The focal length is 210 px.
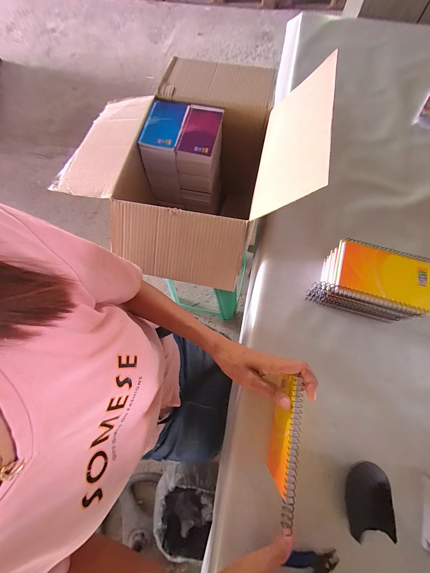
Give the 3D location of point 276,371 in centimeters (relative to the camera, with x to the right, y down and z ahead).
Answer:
(8.4, 11.6, 28.8)

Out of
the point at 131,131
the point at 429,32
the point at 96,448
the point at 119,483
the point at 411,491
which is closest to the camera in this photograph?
the point at 96,448

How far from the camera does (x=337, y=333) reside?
1.212ft

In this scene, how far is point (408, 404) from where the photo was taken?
33.9 centimetres

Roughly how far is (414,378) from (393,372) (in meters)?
0.033

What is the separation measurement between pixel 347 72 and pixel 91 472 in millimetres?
925

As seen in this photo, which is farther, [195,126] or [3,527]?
[195,126]

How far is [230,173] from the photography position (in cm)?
60.1

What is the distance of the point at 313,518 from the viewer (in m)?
0.293

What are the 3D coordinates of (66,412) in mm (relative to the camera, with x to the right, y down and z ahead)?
(-128, 108, 182)

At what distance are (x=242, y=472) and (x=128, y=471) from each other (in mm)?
162

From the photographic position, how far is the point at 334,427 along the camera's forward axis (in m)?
0.324

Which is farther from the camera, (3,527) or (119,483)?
(119,483)

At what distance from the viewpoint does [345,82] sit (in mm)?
538

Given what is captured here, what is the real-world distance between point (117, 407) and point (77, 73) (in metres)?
2.150

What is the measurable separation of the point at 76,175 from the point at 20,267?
0.386 m

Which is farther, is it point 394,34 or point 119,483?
point 394,34

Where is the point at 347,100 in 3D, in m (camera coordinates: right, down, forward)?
(0.326, -0.458, 0.521)

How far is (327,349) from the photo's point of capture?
1.194ft

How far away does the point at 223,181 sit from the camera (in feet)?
2.056

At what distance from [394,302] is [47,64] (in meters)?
2.486

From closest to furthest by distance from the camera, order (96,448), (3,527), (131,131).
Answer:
(3,527) → (96,448) → (131,131)

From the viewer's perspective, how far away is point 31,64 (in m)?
1.546
